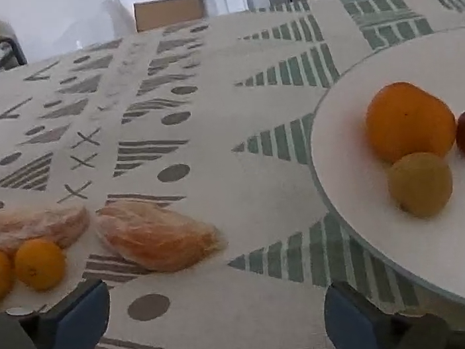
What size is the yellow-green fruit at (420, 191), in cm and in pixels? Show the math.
Real size: about 2.8 cm
Endpoints: (415, 152), (425, 219)
Size in the image = sqrt((425 - 415)^2 + (219 - 152)^2) = 68 px
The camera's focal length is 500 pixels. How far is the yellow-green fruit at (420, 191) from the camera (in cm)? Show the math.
Distance = focal length * real size / size in the image = 500 * 2.8 / 68 = 20.6 cm
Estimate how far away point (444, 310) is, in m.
0.162
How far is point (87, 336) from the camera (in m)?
0.114
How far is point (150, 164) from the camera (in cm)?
29.3
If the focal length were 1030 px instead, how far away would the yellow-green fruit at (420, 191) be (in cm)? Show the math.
Distance = focal length * real size / size in the image = 1030 * 2.8 / 68 = 42.4 cm
